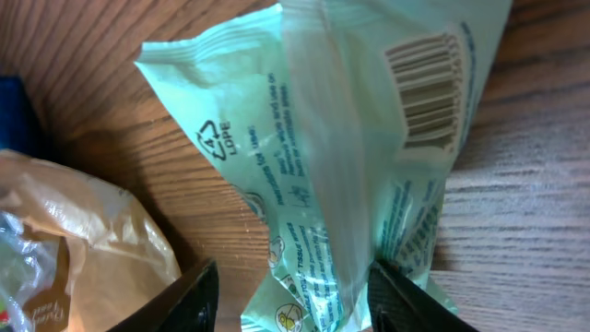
When you look at this picture and think about how far things are from the camera, which would you say is nearer, point (x=467, y=206) or point (x=440, y=65)?
(A) point (x=467, y=206)
(B) point (x=440, y=65)
(B) point (x=440, y=65)
How do point (x=446, y=53) and point (x=264, y=231) compare, which is closer to the camera?
(A) point (x=264, y=231)
(B) point (x=446, y=53)
(B) point (x=446, y=53)
Let me know the depth of point (x=479, y=151).
(A) 94 mm
(B) 179 mm
(C) 338 mm
(A) 94 mm
I want to know how far point (x=49, y=43) is from the camera.
(A) 161 mm
(B) 306 mm
(C) 582 mm
(D) 1104 mm
(A) 161 mm
Not the pixel distance, the real one: how far is point (x=467, y=206) from point (x=264, y=231)?
(A) 24 mm
(B) 61 mm
(C) 39 mm
(D) 97 mm
(D) 97 mm
